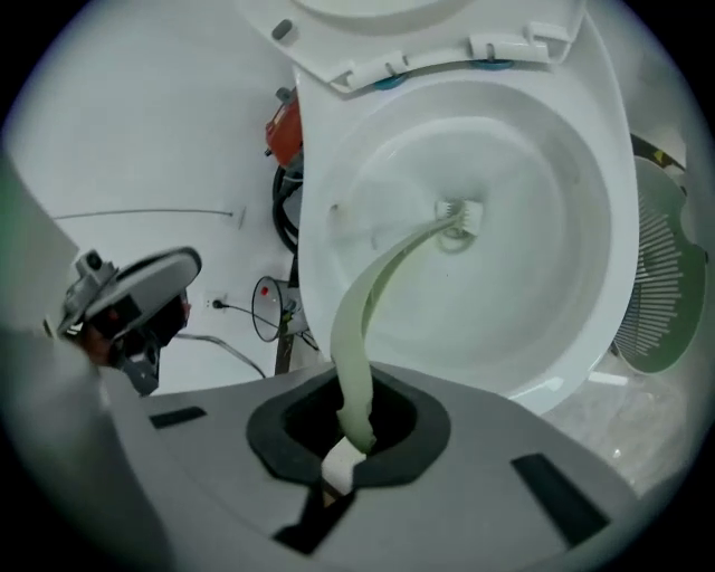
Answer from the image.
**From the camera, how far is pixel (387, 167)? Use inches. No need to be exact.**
10 inches

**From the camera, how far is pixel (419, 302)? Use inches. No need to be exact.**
10 inches

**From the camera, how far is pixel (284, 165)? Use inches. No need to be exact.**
17 inches

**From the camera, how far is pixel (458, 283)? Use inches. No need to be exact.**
10 inches

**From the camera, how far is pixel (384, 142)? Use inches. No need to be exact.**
9 inches

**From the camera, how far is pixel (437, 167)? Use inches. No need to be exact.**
10 inches

